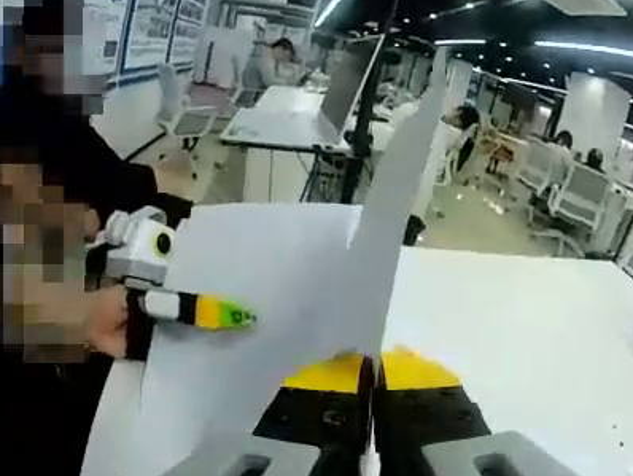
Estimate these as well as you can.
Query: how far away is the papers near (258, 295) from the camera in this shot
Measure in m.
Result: 0.290
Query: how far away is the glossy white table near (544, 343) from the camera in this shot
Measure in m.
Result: 0.423
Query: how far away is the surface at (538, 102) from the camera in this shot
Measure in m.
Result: 3.801
